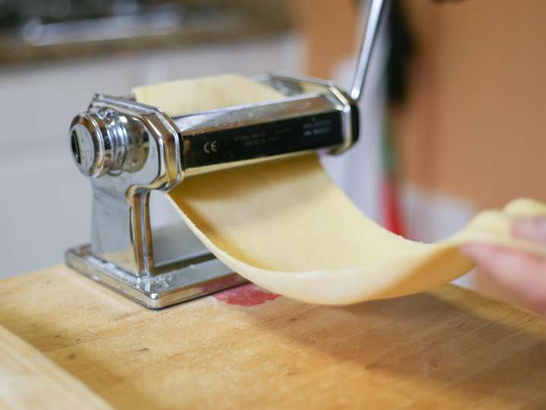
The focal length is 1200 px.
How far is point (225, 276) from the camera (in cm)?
100.8
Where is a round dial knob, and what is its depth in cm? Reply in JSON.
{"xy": [90, 144], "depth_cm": 96.1}
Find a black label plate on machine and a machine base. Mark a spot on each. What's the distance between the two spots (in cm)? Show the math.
Black label plate on machine: pixel (264, 140), depth ~ 101.7 cm
Machine base: pixel (159, 282), depth ~ 99.1 cm
Difference across the image ~ 14.7 cm
Depth difference = 101.7 - 99.1 = 2.6 cm
Straight-line distance = sqrt(difference across the image**2 + depth difference**2) = sqrt(14.7**2 + 2.6**2) = 14.9 cm
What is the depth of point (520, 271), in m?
0.770
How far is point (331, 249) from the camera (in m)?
0.987
